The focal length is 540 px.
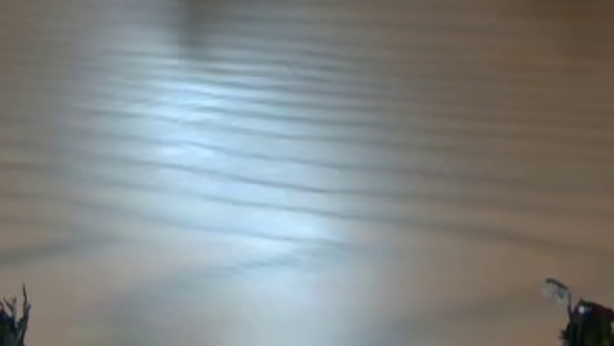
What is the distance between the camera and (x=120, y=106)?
15.6cm

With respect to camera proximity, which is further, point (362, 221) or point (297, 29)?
point (362, 221)

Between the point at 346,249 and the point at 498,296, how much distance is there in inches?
2.25

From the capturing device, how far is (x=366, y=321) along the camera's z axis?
19.8cm

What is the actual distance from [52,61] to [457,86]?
0.377ft

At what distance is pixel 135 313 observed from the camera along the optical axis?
0.197 meters

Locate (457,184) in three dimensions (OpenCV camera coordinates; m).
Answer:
(0.046, 0.004, 0.170)

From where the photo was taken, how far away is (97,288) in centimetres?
19.1

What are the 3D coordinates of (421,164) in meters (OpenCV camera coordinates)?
(0.034, -0.003, 0.166)

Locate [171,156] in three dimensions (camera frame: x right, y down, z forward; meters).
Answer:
(-0.042, -0.005, 0.165)

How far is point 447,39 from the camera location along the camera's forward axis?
0.483 ft

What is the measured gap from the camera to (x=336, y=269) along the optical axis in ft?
0.612

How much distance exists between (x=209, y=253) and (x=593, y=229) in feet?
0.412

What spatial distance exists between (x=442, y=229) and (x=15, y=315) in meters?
0.158

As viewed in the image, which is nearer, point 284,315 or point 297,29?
point 297,29

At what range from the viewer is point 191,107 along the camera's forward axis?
0.157 m

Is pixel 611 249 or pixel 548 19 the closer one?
pixel 548 19

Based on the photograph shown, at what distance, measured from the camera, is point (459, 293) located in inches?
7.56

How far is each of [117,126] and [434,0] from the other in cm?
9.7

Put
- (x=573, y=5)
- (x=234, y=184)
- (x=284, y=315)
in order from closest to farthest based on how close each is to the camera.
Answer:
(x=573, y=5)
(x=234, y=184)
(x=284, y=315)

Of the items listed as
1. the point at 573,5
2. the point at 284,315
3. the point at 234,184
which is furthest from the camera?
the point at 284,315

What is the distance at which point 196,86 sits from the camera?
0.503ft

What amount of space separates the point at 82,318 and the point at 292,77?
122 mm
